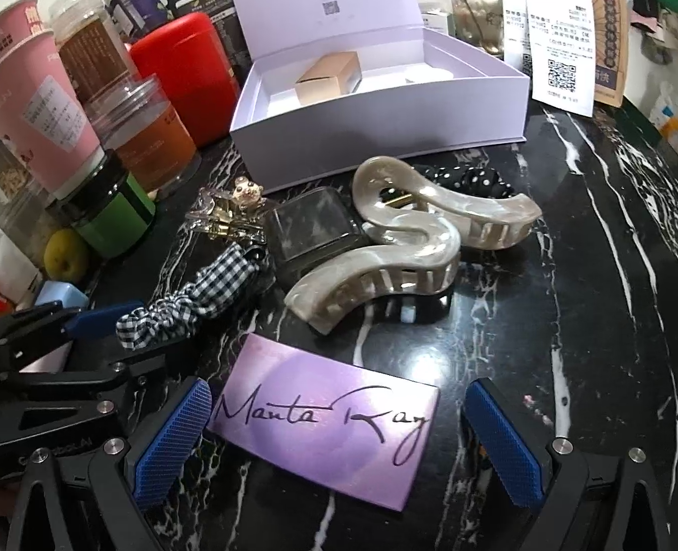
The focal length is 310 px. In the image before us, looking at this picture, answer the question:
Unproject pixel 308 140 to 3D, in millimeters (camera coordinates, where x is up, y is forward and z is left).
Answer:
(91, 193, 20)

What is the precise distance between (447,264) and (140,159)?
263mm

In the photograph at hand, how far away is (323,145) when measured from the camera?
0.198m

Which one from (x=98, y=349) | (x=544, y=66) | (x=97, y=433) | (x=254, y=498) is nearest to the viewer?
(x=97, y=433)

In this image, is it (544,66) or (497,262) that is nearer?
(497,262)

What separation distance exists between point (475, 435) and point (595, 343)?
0.254 ft

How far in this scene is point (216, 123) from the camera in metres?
0.288

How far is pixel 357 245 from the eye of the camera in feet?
0.434

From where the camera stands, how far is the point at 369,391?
111mm

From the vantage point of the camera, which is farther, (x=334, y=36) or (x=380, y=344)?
(x=334, y=36)

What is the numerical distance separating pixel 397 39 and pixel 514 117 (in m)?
0.219

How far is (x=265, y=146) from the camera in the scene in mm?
191

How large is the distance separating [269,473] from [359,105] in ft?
0.688

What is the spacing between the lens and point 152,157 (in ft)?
0.745

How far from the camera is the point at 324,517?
98 millimetres

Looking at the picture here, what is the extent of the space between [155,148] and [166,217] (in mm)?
66

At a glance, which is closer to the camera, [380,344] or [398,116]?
[380,344]

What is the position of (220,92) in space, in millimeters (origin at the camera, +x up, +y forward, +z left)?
(195, 271, 125)

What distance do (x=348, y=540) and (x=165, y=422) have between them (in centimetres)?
8.5

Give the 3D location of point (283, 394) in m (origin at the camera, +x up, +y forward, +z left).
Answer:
(-0.048, 0.118, 0.023)

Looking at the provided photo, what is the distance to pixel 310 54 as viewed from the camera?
309mm

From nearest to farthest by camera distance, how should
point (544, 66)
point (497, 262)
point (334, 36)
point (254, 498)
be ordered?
point (254, 498)
point (497, 262)
point (544, 66)
point (334, 36)

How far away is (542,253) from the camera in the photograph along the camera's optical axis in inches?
5.73
